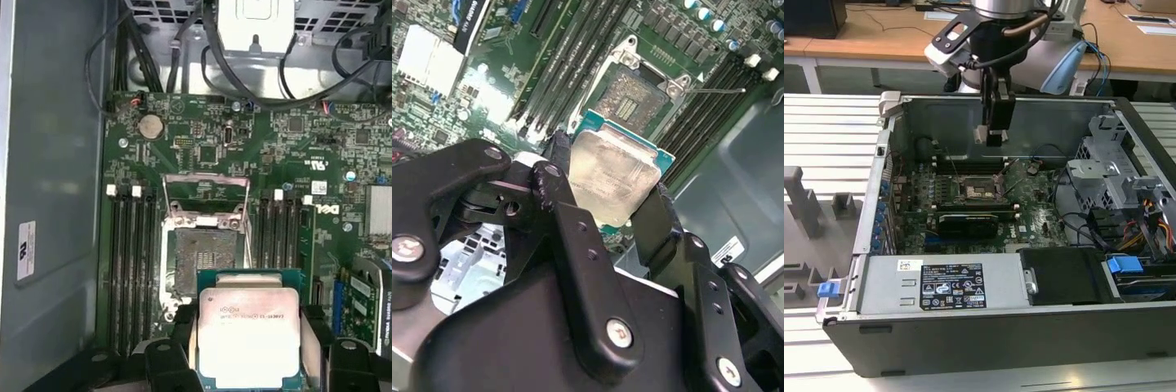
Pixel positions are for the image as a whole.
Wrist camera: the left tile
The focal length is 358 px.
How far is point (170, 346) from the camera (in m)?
0.109
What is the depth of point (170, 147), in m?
0.303
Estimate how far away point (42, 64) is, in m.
0.193
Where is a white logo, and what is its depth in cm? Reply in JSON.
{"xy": [331, 210], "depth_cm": 30.6}
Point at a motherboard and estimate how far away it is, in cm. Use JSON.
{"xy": [305, 155], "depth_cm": 30.6}
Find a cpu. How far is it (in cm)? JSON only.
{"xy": [249, 334], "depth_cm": 15.2}
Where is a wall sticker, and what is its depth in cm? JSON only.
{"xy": [26, 251], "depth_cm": 19.3}
